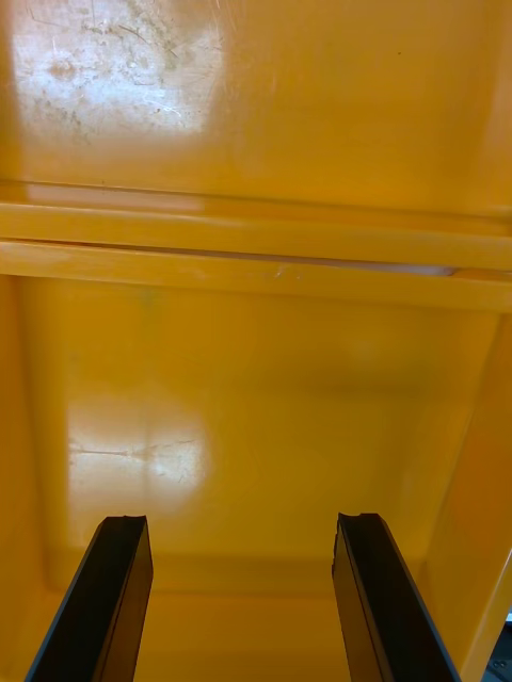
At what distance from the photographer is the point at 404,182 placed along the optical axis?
235 mm

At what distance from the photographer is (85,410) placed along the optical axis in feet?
0.910

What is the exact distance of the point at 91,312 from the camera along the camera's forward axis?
0.254 meters

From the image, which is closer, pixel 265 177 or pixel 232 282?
pixel 232 282

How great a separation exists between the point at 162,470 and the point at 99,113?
22.7 cm

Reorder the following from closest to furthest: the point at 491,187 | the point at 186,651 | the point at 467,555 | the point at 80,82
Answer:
the point at 80,82 → the point at 491,187 → the point at 467,555 → the point at 186,651

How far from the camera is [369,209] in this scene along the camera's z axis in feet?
0.780

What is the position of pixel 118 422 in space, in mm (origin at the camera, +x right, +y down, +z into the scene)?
(-85, 62, 281)

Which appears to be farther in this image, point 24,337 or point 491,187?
point 24,337

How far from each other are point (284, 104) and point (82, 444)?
247 mm

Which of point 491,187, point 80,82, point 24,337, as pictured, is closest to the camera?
point 80,82

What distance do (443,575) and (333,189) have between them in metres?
0.296

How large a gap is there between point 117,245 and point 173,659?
31.3 centimetres

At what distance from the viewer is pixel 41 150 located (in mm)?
222

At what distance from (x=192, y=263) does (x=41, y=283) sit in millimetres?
117

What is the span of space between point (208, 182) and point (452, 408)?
22.0 cm

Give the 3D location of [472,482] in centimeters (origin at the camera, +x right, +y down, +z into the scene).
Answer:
(15.8, 10.6, 28.9)

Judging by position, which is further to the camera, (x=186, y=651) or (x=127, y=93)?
(x=186, y=651)

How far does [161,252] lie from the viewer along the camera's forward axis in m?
0.182

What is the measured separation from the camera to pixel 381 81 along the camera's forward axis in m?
0.217

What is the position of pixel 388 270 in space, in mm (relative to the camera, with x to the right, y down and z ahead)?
(64, -27, 189)

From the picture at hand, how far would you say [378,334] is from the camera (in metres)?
0.266

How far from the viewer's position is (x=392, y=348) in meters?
0.270
